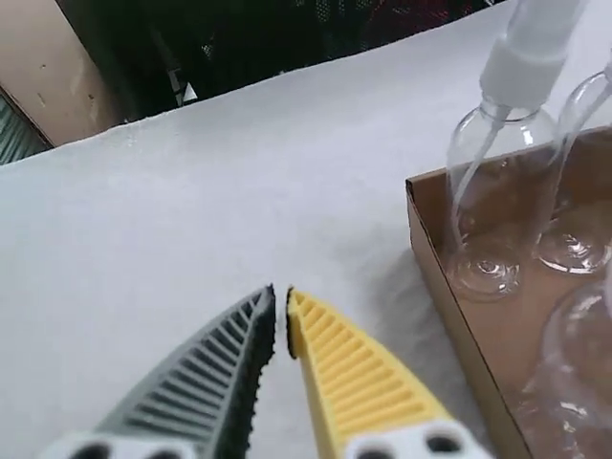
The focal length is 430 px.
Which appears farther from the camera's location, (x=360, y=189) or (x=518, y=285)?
(x=360, y=189)

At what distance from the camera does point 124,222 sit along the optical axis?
32.8 centimetres

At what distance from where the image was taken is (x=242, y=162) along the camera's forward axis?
35.1cm

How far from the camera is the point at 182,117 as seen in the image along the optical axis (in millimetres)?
423

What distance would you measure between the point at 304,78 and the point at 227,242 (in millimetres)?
212

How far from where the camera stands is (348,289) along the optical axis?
0.793 feet

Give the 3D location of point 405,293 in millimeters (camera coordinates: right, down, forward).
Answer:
(53, 35, 232)

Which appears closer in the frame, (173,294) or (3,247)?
(173,294)

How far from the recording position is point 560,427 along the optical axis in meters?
0.17

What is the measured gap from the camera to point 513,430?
0.14 m

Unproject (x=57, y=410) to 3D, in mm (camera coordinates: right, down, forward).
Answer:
(-131, 96, 226)

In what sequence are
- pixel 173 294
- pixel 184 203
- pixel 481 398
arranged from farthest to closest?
1. pixel 184 203
2. pixel 173 294
3. pixel 481 398

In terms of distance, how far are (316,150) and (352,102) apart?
6.9 centimetres

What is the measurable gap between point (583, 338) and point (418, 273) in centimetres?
8.1

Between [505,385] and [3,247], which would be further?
[3,247]

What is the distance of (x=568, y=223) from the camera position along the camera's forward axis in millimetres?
229

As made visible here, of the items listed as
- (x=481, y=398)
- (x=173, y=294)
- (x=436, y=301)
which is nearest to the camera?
(x=481, y=398)

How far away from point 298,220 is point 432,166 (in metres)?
0.10

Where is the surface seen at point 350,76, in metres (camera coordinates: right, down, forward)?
(0.041, -0.144, 0.410)

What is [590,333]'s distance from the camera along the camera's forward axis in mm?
194

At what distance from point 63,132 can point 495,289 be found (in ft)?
2.96

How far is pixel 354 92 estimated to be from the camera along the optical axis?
389 millimetres
